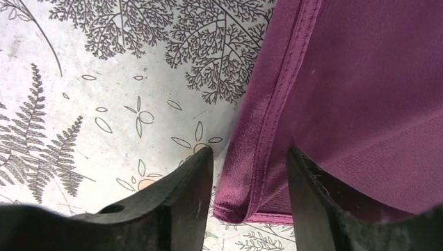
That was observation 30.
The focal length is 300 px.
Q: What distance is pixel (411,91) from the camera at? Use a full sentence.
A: In camera coordinates, pixel (411,91) has a depth of 0.127 m.
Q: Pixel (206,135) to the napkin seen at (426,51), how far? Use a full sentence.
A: Taking depth into account, pixel (206,135) and the napkin seen at (426,51) are 0.105 m apart.
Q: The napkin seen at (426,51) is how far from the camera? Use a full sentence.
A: Looking through the camera, the napkin seen at (426,51) is about 0.119 m away.
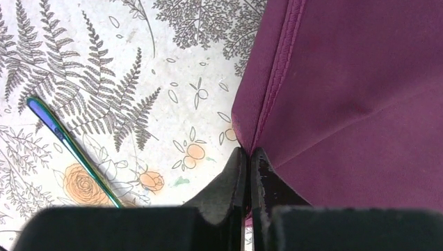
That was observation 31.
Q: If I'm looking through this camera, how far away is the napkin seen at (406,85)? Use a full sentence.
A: In this image, the depth of the napkin seen at (406,85) is roughly 0.161 m.
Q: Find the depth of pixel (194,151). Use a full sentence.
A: The scene depth at pixel (194,151) is 0.213 m.
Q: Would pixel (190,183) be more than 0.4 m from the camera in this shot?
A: Nope.
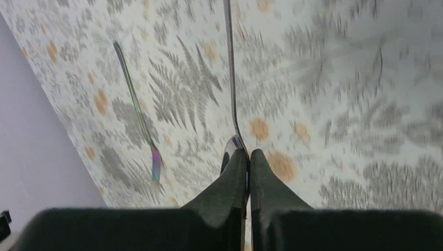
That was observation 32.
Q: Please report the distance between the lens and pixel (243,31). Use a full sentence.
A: Seen from the camera, pixel (243,31) lies at a depth of 0.229 m.
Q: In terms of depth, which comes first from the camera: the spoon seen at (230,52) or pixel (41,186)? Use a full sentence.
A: Of the spoon seen at (230,52) and pixel (41,186), nearest the camera position is the spoon seen at (230,52).
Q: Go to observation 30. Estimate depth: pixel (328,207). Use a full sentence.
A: Looking through the camera, pixel (328,207) is about 0.073 m away.
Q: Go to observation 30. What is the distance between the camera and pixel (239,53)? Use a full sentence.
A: In camera coordinates, pixel (239,53) has a depth of 0.127 m.
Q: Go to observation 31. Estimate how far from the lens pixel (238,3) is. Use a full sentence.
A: The distance between the camera and pixel (238,3) comes out to 0.173 m.
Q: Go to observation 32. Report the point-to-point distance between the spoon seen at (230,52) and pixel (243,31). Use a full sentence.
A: Going straight from the spoon seen at (230,52) to pixel (243,31) covers 0.026 m.
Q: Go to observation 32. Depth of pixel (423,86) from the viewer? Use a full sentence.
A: Pixel (423,86) is at a depth of 0.151 m.
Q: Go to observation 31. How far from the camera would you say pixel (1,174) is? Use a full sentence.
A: By my estimate, pixel (1,174) is 0.265 m from the camera.
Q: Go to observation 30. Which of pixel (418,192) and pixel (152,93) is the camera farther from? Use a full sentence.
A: Of pixel (418,192) and pixel (152,93), the one sitting further away is pixel (418,192).
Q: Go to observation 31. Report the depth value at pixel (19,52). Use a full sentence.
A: The estimated depth of pixel (19,52) from the camera is 0.223 m.
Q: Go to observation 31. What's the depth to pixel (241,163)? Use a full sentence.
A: Looking through the camera, pixel (241,163) is about 0.119 m away.
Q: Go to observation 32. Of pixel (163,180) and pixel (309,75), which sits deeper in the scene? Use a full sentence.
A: Of the two, pixel (163,180) and pixel (309,75), the farther is pixel (163,180).
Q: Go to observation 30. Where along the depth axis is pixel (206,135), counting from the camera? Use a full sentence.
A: The distance between the lens and pixel (206,135) is 0.148 m.
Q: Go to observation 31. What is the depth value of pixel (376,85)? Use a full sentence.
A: Pixel (376,85) lies at roughly 0.164 m from the camera.
